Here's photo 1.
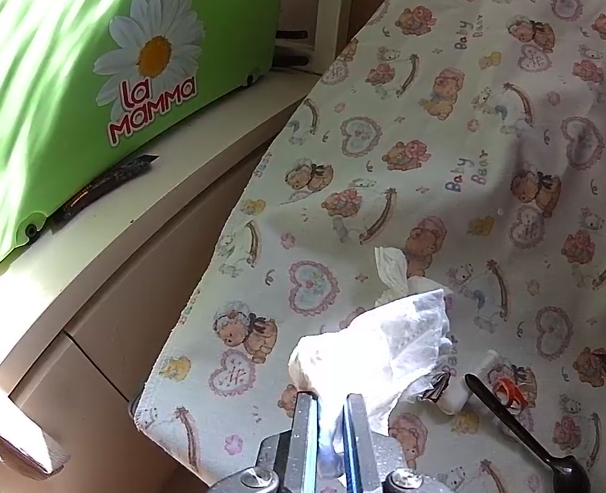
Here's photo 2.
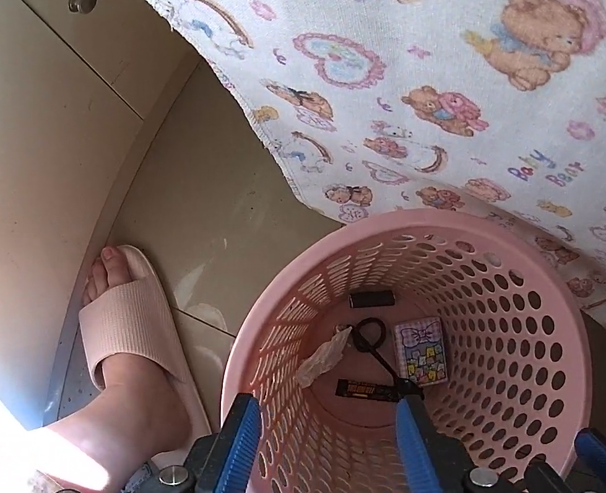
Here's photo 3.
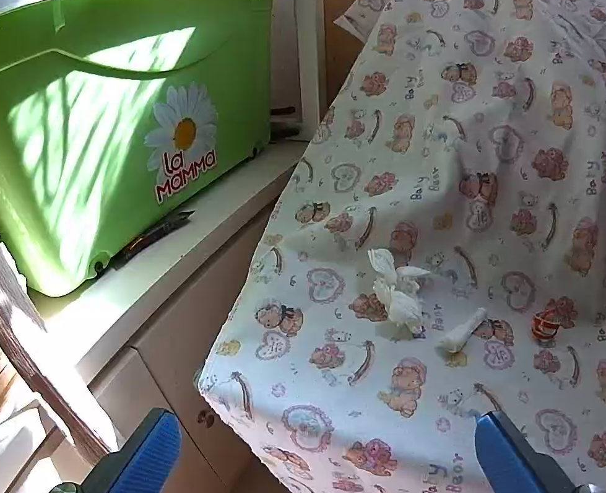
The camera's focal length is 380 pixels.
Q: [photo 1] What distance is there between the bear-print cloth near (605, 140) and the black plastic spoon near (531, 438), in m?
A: 0.199 m.
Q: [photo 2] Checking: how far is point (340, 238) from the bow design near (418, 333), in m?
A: 0.226 m.
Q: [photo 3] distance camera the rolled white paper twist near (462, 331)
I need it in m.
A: 0.260 m.
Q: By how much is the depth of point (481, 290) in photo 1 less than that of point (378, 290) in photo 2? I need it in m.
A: 0.182 m.
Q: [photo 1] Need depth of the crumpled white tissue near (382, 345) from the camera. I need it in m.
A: 0.123 m.
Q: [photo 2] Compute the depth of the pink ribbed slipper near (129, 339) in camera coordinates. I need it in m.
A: 0.344 m.
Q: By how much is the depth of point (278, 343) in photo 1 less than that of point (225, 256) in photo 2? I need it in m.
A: 0.203 m.
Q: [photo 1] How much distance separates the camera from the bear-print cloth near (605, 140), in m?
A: 0.189 m.
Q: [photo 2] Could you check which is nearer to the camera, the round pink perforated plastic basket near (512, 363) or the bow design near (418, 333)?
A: The round pink perforated plastic basket.
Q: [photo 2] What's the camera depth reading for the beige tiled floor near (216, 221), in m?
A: 0.421 m.
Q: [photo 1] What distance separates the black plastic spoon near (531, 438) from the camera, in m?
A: 0.166 m.
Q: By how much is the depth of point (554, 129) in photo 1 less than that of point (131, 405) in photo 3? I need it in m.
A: 0.101 m.
